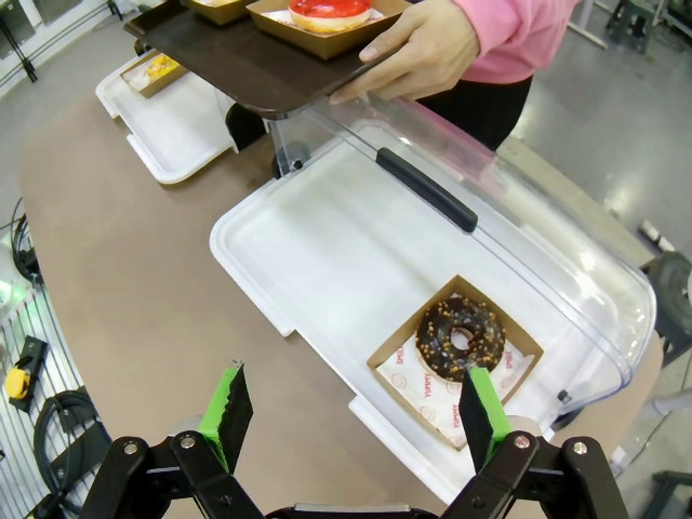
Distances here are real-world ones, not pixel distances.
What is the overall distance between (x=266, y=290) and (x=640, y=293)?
388 mm

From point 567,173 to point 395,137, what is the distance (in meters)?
1.71

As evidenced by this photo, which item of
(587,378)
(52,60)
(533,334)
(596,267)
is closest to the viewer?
(596,267)

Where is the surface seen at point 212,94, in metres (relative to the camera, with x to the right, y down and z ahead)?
(-0.244, -0.316, 0.636)

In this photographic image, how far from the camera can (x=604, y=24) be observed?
2.33m

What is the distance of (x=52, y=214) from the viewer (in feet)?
1.81

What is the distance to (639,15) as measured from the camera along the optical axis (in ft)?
6.41

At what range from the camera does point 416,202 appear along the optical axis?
50.1cm

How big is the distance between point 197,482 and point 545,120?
2.20 m

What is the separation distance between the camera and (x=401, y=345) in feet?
1.34

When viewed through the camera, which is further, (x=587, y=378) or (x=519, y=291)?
(x=519, y=291)

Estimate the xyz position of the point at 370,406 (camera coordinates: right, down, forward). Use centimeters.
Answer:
(2.4, 13.6, 37.1)

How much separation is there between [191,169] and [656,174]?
2256mm

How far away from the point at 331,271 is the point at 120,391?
1.004 ft

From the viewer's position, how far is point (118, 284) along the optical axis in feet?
1.58

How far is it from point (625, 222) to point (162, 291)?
1891 mm

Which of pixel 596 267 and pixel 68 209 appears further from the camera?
pixel 68 209

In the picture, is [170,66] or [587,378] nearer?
[587,378]

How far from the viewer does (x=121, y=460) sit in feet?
0.27

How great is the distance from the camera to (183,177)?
52.1 centimetres

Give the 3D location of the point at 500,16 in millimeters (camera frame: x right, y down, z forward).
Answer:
(147, -241, 300)

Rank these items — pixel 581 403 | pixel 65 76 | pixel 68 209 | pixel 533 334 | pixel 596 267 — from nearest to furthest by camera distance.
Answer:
pixel 596 267
pixel 581 403
pixel 533 334
pixel 68 209
pixel 65 76

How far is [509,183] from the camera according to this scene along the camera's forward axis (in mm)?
303
